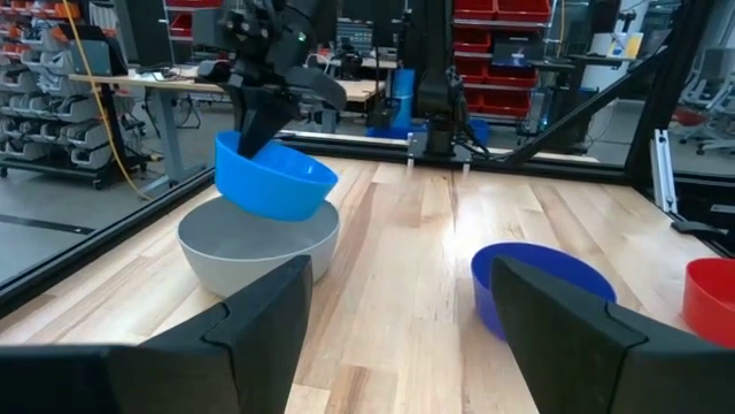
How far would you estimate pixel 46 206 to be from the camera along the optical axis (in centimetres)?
238.9

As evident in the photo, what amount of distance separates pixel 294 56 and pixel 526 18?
4.371 meters

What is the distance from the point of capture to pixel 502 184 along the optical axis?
666 mm

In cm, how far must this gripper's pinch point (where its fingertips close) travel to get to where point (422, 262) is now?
32.0

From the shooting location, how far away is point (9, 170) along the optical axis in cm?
288.4

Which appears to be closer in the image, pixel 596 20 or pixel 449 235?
pixel 449 235

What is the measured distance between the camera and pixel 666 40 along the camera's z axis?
594mm

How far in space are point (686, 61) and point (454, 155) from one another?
39.4 cm

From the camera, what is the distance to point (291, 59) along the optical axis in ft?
1.198

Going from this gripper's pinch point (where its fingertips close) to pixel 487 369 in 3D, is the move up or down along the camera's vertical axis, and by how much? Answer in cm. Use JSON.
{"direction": "down", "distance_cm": 10.6}

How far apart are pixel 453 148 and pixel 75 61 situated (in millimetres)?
2711

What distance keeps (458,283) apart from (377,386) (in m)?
0.158

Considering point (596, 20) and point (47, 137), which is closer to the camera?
point (47, 137)

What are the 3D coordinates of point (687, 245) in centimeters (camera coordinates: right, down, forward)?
(42.2, 4.7, 49.0)

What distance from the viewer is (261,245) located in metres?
0.428

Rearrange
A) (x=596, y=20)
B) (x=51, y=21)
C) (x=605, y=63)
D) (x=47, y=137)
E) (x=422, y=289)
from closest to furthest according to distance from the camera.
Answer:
1. (x=422, y=289)
2. (x=51, y=21)
3. (x=47, y=137)
4. (x=605, y=63)
5. (x=596, y=20)

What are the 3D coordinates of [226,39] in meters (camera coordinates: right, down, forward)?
(-0.126, -0.149, 0.323)

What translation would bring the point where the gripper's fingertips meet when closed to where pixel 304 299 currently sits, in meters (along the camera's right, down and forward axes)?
(-0.027, 0.004, -0.012)

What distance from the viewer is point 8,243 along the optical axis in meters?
1.972

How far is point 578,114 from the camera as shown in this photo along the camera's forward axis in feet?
2.222

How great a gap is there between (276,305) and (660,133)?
778mm

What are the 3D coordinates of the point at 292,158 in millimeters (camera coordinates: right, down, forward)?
(-86, -57, 407)

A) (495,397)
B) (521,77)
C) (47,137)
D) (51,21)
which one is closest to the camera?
(495,397)

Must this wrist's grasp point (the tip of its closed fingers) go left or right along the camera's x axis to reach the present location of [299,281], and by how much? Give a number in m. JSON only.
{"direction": "left", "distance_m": 0.028}

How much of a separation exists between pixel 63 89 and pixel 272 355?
315.1 cm

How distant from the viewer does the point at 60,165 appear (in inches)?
107.16

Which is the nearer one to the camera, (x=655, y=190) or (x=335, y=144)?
(x=655, y=190)
